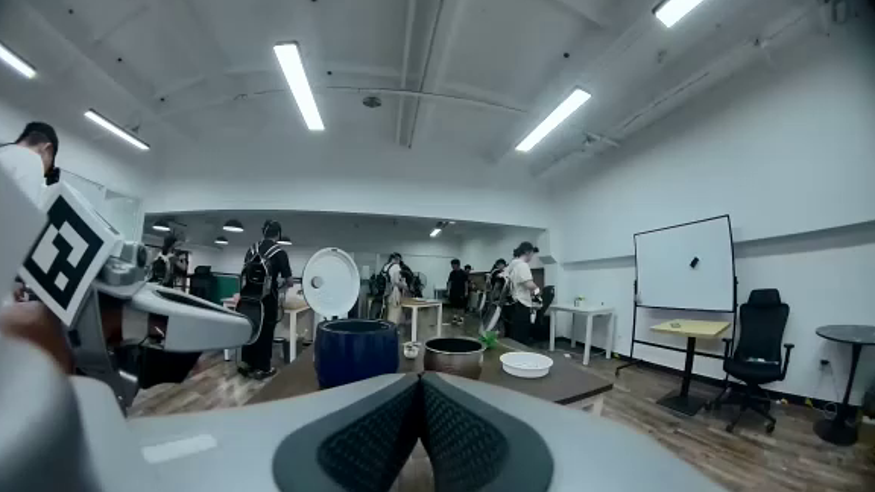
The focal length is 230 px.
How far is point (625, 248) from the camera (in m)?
2.471
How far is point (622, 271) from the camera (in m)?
2.570
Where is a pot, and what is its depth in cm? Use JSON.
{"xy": [445, 354], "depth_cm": 69.2}
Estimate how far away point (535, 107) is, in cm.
236.7
